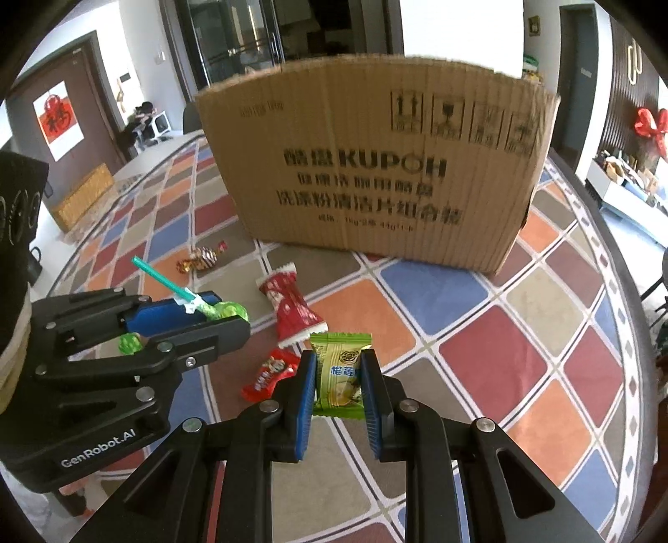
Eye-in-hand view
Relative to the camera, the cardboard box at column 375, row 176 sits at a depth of 5.8 inches.
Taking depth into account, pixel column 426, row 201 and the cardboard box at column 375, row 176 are 1.4 inches apart.
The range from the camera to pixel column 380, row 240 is 7.6 inches.
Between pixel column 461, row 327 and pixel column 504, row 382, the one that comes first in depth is pixel column 504, row 382.
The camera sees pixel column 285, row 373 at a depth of 5.9 inches.
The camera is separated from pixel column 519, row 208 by 5.0 inches.
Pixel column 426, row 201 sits 6.0 inches from the camera.
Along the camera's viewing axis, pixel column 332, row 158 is 5.7 inches out.
